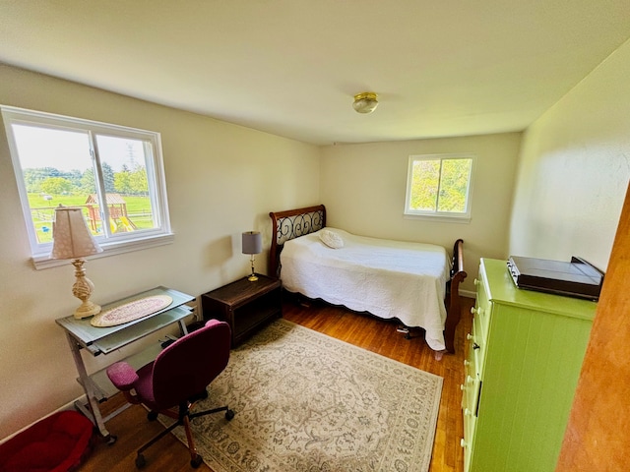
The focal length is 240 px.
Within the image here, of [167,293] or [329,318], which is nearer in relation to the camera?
[167,293]

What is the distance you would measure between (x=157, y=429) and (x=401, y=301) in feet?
7.66

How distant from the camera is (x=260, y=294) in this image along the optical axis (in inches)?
108

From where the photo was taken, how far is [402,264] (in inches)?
114

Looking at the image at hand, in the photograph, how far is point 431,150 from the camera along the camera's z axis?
12.0 ft

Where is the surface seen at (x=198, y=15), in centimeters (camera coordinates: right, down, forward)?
(-46, -88, 96)

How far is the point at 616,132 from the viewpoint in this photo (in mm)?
1106

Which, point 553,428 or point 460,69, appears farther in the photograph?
point 460,69

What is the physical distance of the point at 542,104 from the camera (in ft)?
6.57

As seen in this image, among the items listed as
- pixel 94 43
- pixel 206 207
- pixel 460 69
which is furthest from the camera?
pixel 206 207

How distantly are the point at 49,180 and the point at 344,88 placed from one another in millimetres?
2135

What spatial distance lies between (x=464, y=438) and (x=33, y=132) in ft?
11.4

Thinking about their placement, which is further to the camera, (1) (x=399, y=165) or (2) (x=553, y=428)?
(1) (x=399, y=165)

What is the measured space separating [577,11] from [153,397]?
2.65m

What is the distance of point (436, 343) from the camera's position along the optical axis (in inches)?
93.7

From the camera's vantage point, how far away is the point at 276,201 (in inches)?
141

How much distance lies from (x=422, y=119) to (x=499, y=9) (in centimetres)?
170

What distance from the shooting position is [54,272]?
1.66 meters

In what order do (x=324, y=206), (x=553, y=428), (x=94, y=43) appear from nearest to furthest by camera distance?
(x=553, y=428)
(x=94, y=43)
(x=324, y=206)

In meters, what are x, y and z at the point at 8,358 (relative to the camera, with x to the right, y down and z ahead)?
(-1.92, 0.77, 1.51)

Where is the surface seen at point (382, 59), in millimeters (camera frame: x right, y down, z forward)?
(360, -943, 1287)

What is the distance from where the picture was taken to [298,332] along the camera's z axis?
2.78 m

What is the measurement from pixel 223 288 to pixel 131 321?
1.15m
